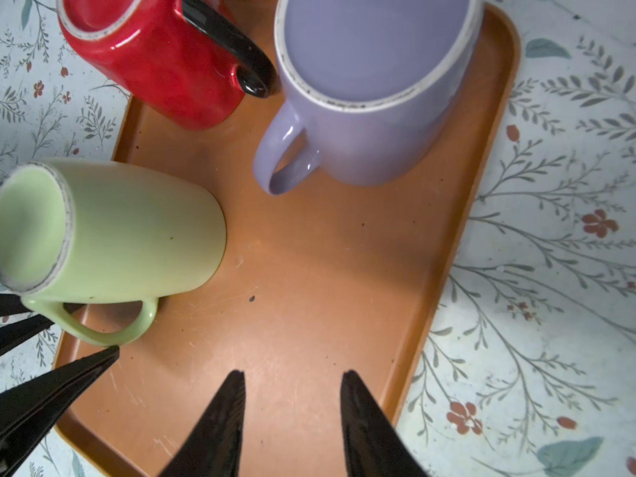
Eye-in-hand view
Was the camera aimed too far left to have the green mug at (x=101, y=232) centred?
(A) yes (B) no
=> (B)
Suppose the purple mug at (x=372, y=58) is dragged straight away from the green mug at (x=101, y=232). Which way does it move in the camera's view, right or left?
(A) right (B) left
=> (A)
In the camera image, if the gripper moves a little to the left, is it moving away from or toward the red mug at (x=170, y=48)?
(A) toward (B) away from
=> (A)
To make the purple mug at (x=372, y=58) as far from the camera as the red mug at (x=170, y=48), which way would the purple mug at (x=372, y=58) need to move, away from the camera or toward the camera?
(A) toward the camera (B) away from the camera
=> (B)
